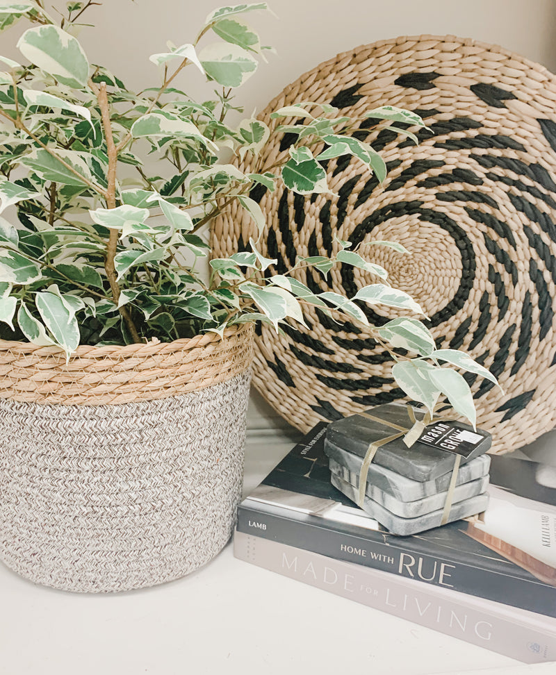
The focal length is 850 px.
more remote of the plant stem at 112,205 and the paper hang tag at 451,438	The paper hang tag
more remote of pixel 402,214 and the stack of marble coaster at 409,469	Pixel 402,214
dist the stack of marble coaster at 409,469 to the paper hang tag at 451,438	2.3 inches
depth of the grey marble coaster at 397,449	26.8 inches
pixel 141,432 camera depth	24.3 inches
depth of pixel 192,385	24.7 inches
